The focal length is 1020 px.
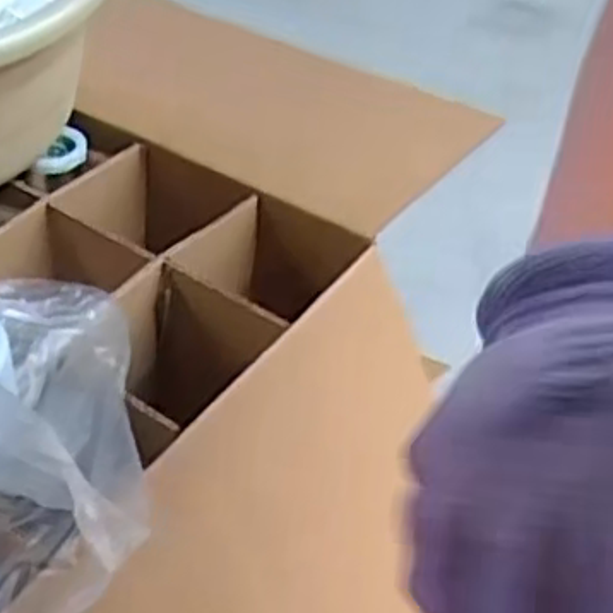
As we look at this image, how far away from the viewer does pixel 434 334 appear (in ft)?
4.408

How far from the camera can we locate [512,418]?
207mm

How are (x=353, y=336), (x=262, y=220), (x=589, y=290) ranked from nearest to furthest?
(x=589, y=290), (x=353, y=336), (x=262, y=220)

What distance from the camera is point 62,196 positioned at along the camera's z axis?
0.786 metres

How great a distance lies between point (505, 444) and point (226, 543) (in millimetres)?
459

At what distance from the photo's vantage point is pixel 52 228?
0.767 metres

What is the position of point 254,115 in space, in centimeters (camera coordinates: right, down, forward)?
(-4.4, -15.8, 84.1)

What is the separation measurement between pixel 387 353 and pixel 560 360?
524 mm

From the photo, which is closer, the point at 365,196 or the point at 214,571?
the point at 214,571

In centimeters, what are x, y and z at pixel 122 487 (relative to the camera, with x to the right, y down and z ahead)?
(-9.7, 9.5, 53.0)

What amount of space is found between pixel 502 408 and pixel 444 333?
1143mm

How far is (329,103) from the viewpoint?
84.4 centimetres

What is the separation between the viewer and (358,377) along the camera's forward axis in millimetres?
723

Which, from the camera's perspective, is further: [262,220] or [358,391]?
[262,220]

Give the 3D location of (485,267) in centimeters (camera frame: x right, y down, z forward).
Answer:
(23.1, -5.0, 136.7)

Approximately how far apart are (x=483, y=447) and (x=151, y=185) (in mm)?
666

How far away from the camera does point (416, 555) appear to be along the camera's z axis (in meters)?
0.216

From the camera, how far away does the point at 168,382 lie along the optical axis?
762 mm

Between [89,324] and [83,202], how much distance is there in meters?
0.169

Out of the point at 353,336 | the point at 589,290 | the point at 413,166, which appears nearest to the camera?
the point at 589,290

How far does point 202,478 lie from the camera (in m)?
0.618

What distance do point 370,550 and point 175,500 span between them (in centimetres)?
21.2

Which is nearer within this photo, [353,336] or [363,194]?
[353,336]
